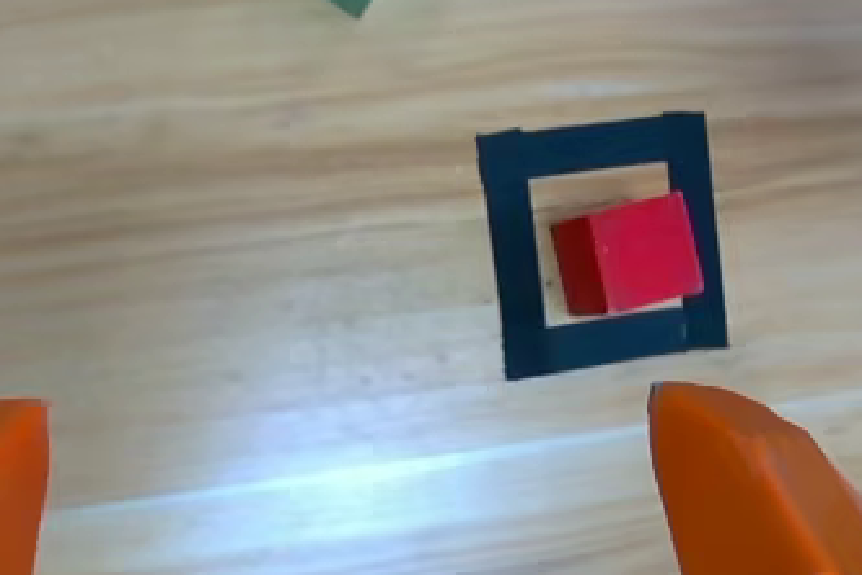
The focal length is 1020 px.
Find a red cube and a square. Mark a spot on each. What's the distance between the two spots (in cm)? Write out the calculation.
Red cube: pixel (627, 260), depth ≈ 39.2 cm
Square: pixel (516, 156), depth ≈ 42.5 cm
Gap in the image plane ≈ 5.9 cm
Depth gap = 42.5 − 39.2 = 3.3 cm
Straight-line distance = √(gap in the image plane² + depth gap²) = √(5.9² + 3.3²) = 6.8 cm
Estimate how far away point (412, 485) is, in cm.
42.4
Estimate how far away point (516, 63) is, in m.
0.424
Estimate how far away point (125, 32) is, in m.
0.404
